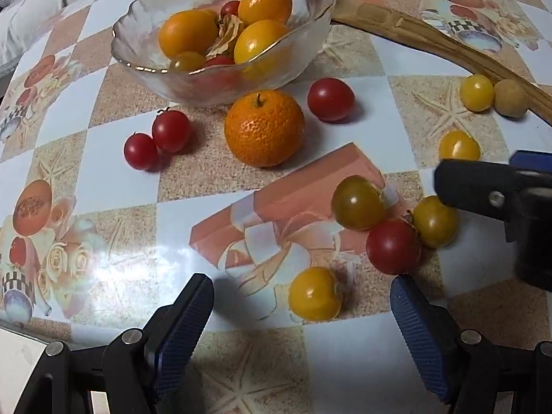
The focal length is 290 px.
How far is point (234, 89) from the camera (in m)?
0.13
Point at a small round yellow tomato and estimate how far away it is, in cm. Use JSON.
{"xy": [313, 294], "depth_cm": 10.4}
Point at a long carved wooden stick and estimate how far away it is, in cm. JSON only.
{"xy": [387, 23], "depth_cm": 16.5}
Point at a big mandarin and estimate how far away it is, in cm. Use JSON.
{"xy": [265, 121], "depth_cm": 11.8}
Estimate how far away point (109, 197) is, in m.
0.14
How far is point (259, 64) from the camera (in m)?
0.11
